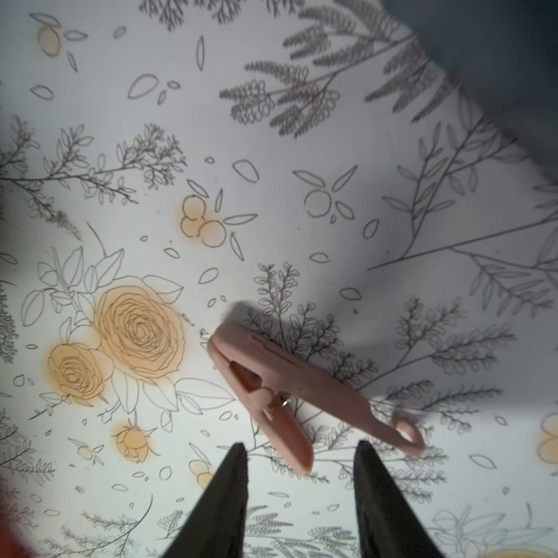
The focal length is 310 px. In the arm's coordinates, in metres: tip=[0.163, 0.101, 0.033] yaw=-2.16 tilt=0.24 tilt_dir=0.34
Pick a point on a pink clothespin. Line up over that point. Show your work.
Pink clothespin: pixel (282, 381)
Spot straight below the gripper: (311, 403)
Gap right in the picture ~ -0.008 m
Gap up in the picture ~ 0.017 m
Picture right, in the arm's axes = (cos(yaw), sin(yaw)) = (cos(-2.16), sin(-2.16)) = (-0.556, -0.831)
Picture up, in the arm's axes = (-sin(yaw), cos(yaw)) = (0.831, -0.556)
Move = gap right * picture right + gap up * picture up = -0.008 * (-0.556, -0.831) + 0.017 * (0.831, -0.556) = (0.019, -0.003) m
Goal = tip + move = (0.163, 0.101) + (0.019, -0.003) = (0.182, 0.098) m
Length of the move = sqrt(0.019**2 + (-0.003)**2) = 0.019 m
Lined up before the move (within 0.02 m)? 0.019 < 0.02, so yes
